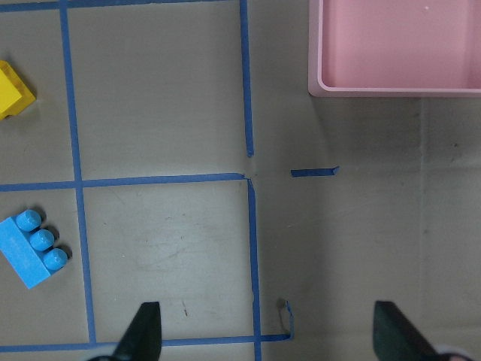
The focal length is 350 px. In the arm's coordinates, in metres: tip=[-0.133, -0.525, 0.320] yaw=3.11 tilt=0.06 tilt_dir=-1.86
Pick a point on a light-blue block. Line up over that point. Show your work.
Light-blue block: pixel (32, 250)
Where the gripper would land: (250, 209)
Offset right in the picture ~ -0.291 m
Offset up in the picture ~ -0.047 m
Picture right, in the arm's axes = (cos(yaw), sin(yaw)) = (cos(3.11), sin(3.11)) = (-1.000, 0.032)
Picture up, in the arm's axes = (-sin(yaw), cos(yaw)) = (-0.032, -1.000)
Move = offset right * picture right + offset up * picture up = -0.291 * (-1.000, 0.032) + (-0.047) * (-0.032, -1.000) = (0.293, 0.038) m
New position = tip + move = (-0.133, -0.525) + (0.293, 0.038) = (0.160, -0.487) m
Distance to move = sqrt(0.293**2 + 0.038**2) = 0.295 m
Already lined up (within 0.02 m)? 0.295 >= 0.02, so no
